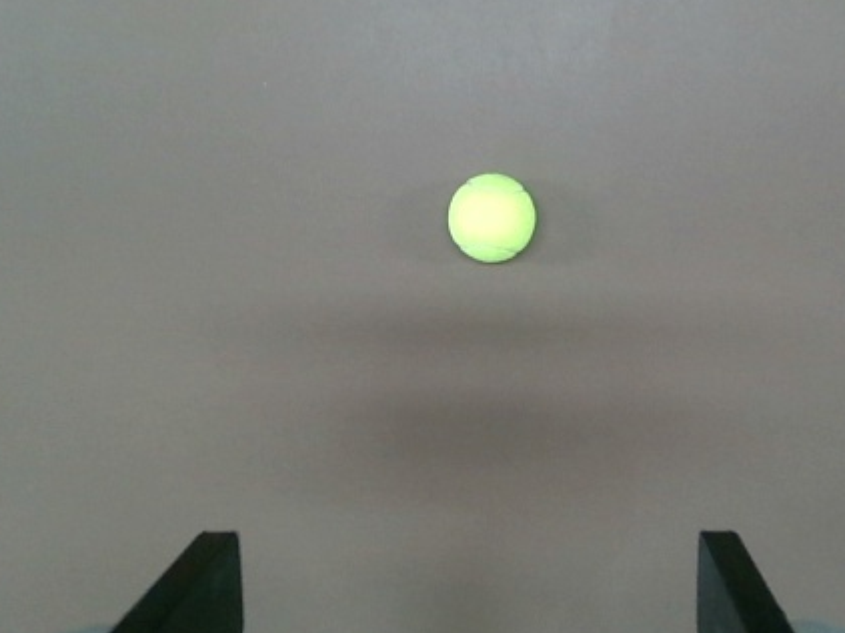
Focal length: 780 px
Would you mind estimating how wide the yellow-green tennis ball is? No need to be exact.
About 6 centimetres across.
